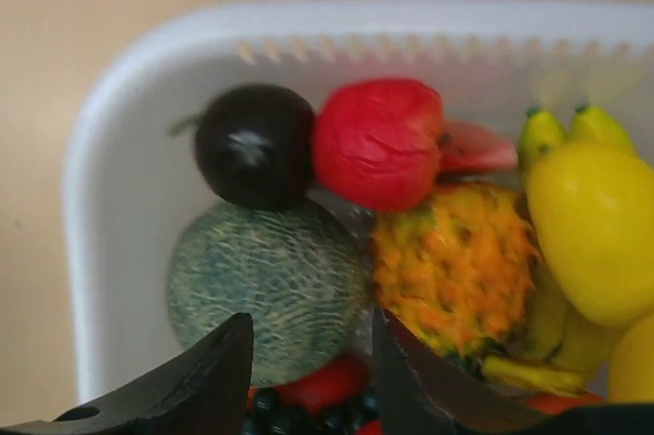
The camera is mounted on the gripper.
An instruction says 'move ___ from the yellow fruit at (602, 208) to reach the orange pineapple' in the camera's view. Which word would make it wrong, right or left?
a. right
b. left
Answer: a.
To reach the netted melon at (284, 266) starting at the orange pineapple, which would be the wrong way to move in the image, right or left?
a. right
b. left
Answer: a.
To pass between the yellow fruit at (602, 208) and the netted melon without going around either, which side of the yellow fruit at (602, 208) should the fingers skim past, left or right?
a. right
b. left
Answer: b.
